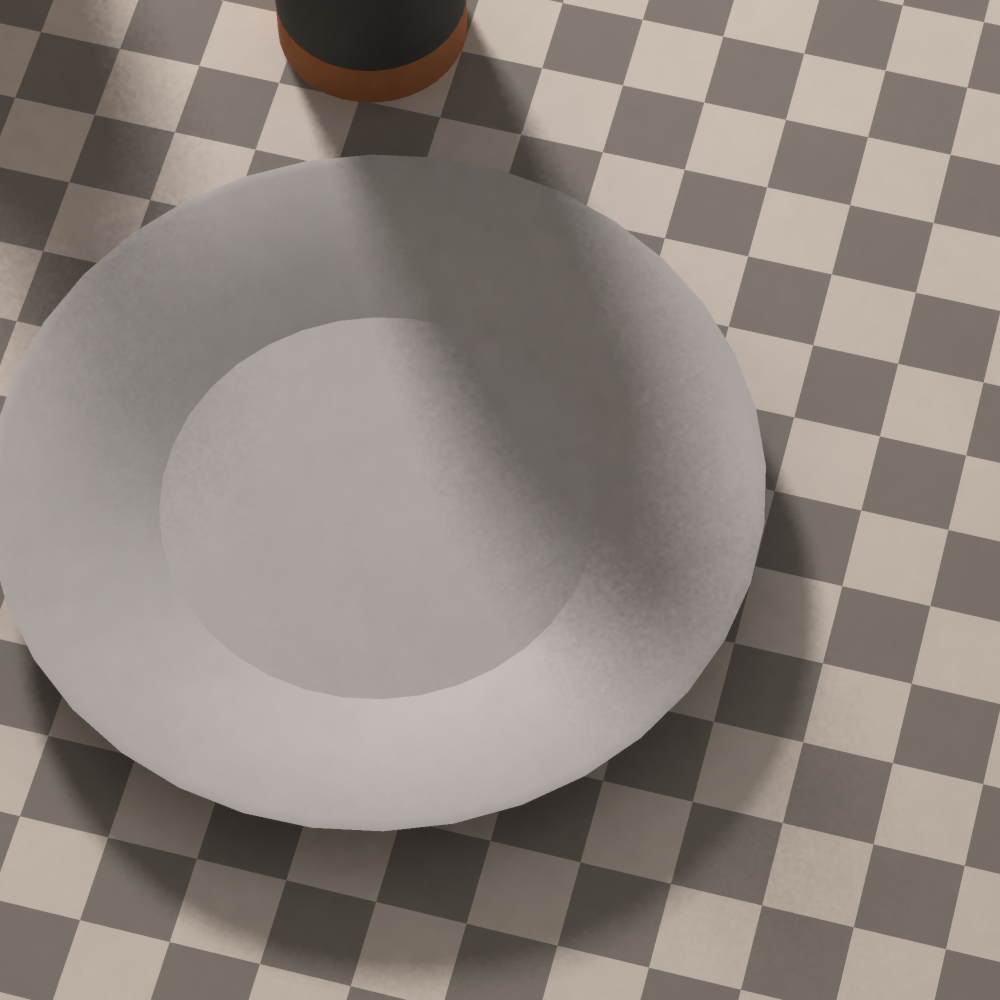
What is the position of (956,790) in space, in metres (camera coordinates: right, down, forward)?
(0.114, 0.072, 1.006)

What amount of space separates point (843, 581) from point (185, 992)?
0.655 feet

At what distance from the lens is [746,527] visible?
1.024 meters

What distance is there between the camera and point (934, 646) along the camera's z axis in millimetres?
1026

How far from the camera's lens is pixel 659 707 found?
0.998m

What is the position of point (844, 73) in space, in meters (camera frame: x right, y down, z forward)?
(0.095, -0.118, 1.114)

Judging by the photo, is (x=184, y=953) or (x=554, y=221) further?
(x=554, y=221)

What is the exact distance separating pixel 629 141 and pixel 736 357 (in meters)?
0.075

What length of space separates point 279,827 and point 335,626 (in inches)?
2.20

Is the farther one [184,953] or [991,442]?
[991,442]

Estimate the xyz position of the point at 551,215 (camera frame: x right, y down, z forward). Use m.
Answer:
(0.014, -0.076, 1.072)

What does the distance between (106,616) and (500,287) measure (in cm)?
14.1

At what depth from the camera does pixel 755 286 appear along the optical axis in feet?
3.543

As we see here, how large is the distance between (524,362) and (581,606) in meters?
0.075

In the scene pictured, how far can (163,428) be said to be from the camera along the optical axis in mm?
1053

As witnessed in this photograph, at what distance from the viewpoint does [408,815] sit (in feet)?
3.230

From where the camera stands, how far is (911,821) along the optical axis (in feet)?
3.288

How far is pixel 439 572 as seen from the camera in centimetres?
103.3

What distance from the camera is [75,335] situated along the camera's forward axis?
1055mm

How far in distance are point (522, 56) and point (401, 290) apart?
0.287 feet
